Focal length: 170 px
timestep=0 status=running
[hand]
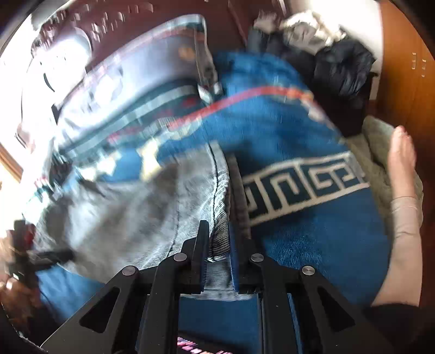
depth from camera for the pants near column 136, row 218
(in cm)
Depth: 22.7 cm.

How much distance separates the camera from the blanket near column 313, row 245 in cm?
Depth: 14.1 cm.

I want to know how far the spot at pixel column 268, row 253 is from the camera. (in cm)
15.2 cm or so.

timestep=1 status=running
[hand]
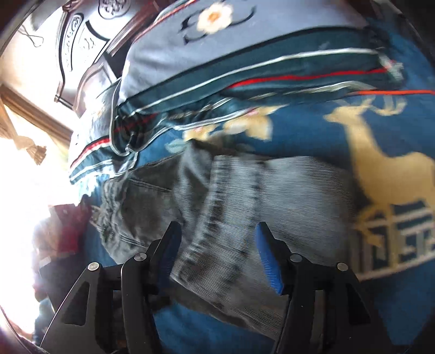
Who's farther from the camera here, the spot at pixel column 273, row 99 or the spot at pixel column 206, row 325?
The spot at pixel column 273, row 99.

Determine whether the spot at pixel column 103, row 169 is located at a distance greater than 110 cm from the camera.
No

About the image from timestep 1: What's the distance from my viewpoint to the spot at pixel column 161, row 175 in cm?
The camera is 28.1 cm from the spot at pixel column 161, row 175.

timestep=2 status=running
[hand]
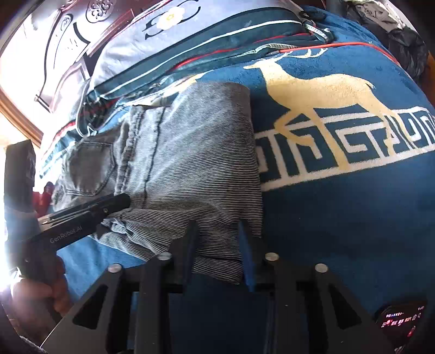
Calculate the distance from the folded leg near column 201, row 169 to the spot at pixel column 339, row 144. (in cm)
I'd say 12.4 cm.

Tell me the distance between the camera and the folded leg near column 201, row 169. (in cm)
Its depth is about 13.3 cm.

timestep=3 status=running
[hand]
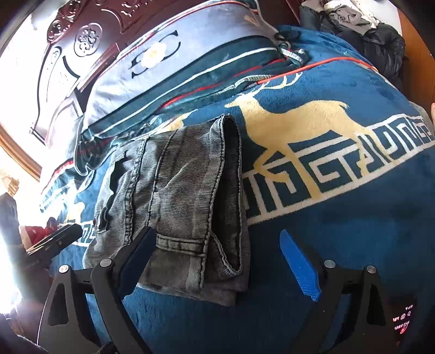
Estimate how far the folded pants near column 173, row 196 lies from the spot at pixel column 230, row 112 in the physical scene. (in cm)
They're about 16.5 cm apart.

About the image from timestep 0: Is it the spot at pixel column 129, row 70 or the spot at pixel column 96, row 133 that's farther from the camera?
The spot at pixel column 96, row 133 sits farther back.

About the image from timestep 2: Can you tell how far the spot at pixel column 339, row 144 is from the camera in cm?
Somewhere near 11.6 cm.

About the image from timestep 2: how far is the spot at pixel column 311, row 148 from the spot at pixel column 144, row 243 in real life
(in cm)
It comes to 17.1 cm.

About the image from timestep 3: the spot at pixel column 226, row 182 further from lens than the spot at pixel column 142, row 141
No

